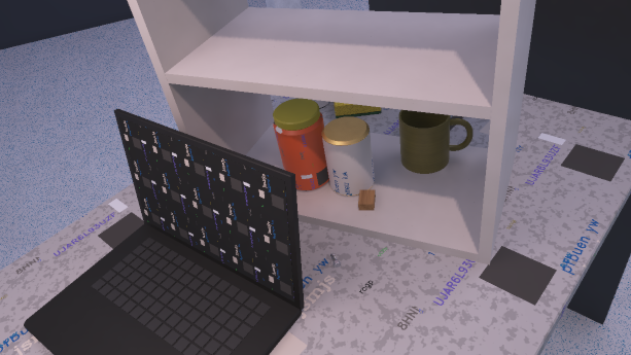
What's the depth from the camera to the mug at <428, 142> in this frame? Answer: Roughly 0.765m.
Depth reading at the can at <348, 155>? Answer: That's 0.735m.
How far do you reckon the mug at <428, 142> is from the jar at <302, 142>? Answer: They're about 0.199m apart.
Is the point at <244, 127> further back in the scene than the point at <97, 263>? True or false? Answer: true
